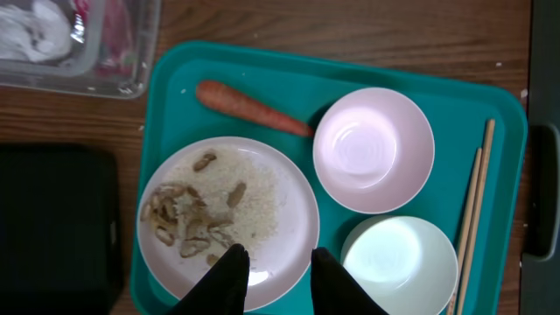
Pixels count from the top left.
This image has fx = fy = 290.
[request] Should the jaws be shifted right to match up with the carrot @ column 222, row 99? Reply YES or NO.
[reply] NO
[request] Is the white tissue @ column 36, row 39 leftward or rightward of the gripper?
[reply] Left
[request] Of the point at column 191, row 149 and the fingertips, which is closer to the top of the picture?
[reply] The point at column 191, row 149
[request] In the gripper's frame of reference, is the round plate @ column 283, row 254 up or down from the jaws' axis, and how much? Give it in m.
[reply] Down by 0.162 m
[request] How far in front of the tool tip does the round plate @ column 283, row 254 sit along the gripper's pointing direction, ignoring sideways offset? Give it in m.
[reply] 0.165 m
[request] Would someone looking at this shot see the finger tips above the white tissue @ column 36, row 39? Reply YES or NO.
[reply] NO
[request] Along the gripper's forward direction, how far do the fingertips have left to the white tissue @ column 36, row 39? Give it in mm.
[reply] 201 mm
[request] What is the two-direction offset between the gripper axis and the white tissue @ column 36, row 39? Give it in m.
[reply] Left by 0.218 m / up by 0.056 m
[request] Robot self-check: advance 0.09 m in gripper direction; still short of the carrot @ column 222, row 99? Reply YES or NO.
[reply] YES
